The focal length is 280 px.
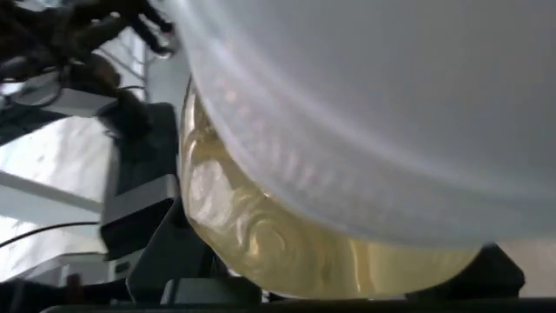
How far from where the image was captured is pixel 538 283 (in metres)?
0.293
